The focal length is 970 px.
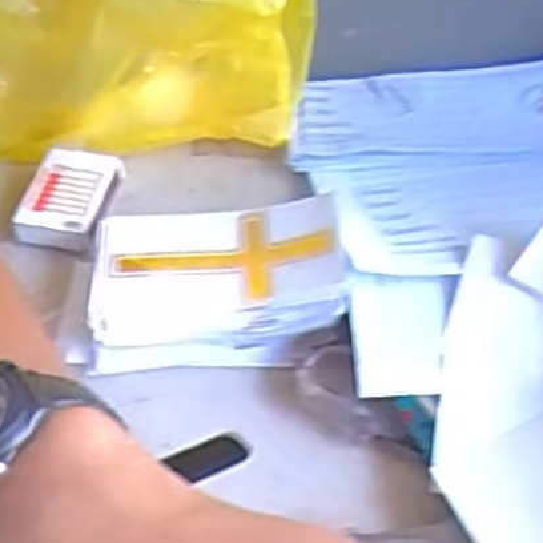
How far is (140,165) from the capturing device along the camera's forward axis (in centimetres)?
50.1

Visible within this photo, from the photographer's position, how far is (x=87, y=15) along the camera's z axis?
43.0 cm

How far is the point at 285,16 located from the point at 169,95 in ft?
0.229

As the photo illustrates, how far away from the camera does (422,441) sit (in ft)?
1.254

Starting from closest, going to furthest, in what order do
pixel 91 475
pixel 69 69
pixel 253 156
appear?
1. pixel 91 475
2. pixel 69 69
3. pixel 253 156

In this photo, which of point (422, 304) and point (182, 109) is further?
point (182, 109)

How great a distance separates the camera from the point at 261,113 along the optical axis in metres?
0.492

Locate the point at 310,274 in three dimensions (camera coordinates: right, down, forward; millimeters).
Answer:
(17, 1, 411)

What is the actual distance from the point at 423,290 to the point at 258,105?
5.92 inches

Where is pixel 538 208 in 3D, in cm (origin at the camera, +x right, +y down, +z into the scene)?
(12.1, -2.9, 44.4)

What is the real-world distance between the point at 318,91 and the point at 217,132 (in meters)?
0.073

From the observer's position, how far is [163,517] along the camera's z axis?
199mm

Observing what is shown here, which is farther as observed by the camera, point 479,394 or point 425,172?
point 425,172

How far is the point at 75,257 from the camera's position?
459mm

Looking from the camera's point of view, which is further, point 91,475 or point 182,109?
point 182,109

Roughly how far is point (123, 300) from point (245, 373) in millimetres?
61

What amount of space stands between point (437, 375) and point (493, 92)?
0.211 metres

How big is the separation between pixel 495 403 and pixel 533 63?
0.812 feet

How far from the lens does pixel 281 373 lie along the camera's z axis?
41.3 cm

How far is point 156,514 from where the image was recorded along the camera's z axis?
19.9 centimetres

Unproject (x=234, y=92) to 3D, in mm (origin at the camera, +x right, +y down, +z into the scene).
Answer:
(-19, -91, 490)

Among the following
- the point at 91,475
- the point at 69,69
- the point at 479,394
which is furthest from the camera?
the point at 69,69

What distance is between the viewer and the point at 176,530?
7.69 inches
